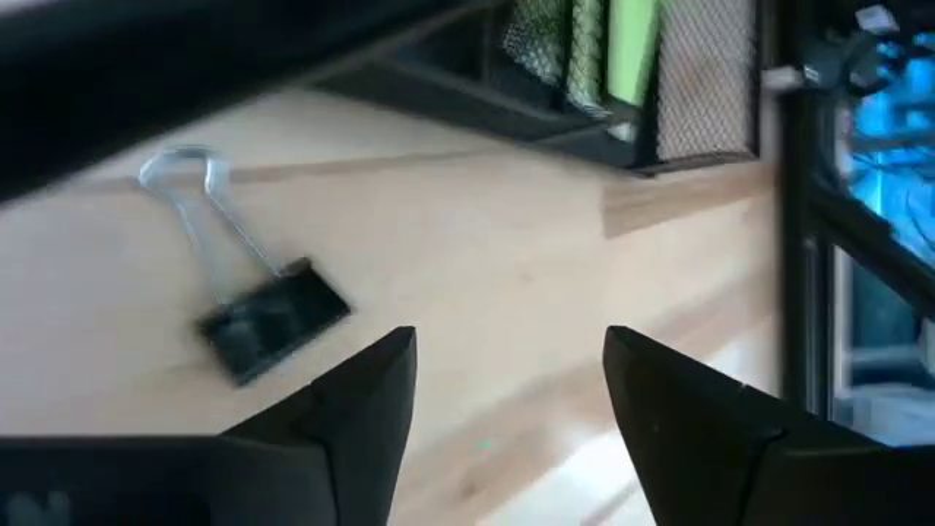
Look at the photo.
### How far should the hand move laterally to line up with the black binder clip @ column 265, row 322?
Should be 6.1 cm to the left.

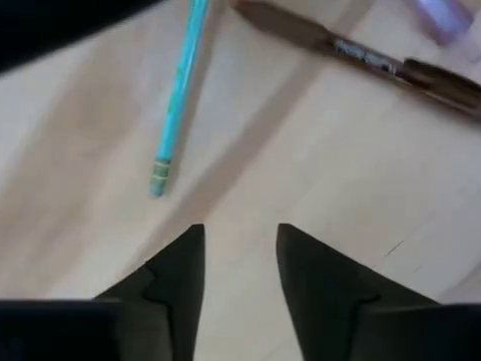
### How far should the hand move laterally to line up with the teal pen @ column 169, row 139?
Should be 3.3 cm to the left.

